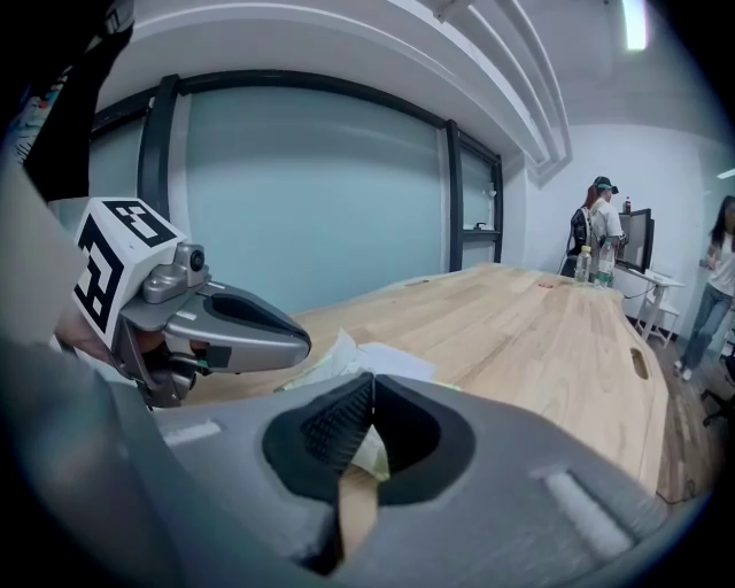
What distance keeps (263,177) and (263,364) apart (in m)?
0.832

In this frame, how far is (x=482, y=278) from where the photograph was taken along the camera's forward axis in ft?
2.161

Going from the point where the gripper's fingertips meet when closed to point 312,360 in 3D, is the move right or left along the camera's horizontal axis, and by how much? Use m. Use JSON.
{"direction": "left", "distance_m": 0.096}

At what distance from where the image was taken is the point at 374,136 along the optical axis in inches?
30.76

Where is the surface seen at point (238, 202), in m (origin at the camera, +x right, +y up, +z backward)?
(-0.567, 0.370, -0.578)

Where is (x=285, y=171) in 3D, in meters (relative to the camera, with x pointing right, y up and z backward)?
(-0.390, 0.530, -0.638)

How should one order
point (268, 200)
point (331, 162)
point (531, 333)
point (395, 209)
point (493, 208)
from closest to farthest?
point (531, 333) → point (268, 200) → point (331, 162) → point (395, 209) → point (493, 208)

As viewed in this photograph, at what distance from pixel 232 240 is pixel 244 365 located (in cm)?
76.5

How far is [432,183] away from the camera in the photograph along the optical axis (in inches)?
41.73

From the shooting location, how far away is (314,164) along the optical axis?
689 mm

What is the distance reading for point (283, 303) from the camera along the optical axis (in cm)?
78.5

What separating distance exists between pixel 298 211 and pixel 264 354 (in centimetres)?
78.1

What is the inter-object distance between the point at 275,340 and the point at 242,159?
2.865 feet

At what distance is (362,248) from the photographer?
0.931 metres

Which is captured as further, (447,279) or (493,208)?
(493,208)

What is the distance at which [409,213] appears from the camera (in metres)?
1.028

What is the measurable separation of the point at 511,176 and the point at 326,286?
2063 mm

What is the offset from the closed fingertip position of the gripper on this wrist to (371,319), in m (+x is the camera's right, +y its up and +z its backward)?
(0.004, -0.018, -0.302)

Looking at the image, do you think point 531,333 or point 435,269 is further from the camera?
point 435,269

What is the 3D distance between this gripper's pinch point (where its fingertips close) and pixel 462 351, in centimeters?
23.3

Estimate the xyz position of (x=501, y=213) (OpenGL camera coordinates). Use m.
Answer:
(1.370, 0.824, -1.512)

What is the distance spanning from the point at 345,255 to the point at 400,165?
64.7 cm

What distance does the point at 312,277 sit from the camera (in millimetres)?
834

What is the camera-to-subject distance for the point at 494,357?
240 mm

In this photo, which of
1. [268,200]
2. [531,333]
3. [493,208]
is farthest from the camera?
[493,208]

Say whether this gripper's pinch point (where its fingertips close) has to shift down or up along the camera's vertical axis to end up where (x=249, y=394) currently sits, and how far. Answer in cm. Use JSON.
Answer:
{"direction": "down", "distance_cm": 10.3}
